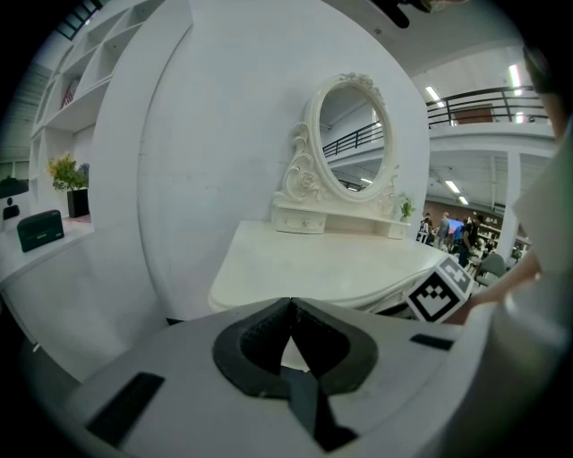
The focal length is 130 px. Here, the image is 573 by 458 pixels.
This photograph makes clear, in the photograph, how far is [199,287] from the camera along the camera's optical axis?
0.58m

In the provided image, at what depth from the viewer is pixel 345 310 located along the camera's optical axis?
0.08 m

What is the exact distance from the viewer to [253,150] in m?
0.49

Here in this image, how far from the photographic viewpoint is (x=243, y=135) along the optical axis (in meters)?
0.46

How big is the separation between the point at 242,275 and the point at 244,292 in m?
0.04

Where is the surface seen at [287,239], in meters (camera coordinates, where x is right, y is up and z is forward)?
(0.000, -0.030, 0.389)

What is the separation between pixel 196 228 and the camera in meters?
0.51

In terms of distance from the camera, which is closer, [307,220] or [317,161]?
[307,220]

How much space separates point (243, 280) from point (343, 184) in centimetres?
60.0

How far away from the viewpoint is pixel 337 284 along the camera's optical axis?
0.646 feet

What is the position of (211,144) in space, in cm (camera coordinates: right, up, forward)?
(-30.1, 33.7, 44.0)

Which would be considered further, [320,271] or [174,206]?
[174,206]

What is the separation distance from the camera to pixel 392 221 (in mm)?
547

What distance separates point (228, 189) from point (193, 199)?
0.16 m

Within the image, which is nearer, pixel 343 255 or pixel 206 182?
pixel 343 255

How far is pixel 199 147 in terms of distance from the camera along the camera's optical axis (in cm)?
43.0

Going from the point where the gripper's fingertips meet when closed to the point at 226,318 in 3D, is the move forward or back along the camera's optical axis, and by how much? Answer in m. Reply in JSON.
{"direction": "back", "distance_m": 0.043}

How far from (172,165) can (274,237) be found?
1.707 feet

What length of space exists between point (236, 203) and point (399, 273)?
0.58 m

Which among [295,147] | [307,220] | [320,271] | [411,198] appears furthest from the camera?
[411,198]

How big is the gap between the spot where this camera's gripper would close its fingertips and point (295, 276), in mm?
103

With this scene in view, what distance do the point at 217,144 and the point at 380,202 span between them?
837mm

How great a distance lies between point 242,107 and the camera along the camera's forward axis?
0.42 metres

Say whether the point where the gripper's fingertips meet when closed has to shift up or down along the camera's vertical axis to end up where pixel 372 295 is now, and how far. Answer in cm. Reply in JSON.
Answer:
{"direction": "down", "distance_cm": 5.0}

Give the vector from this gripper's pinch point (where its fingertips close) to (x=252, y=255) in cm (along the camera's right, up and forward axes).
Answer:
(-7.8, 0.0, 15.3)

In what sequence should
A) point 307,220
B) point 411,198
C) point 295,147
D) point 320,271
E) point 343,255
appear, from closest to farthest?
point 320,271 → point 343,255 → point 307,220 → point 295,147 → point 411,198

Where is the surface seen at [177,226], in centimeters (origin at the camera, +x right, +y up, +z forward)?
(-47.9, 1.0, 49.0)
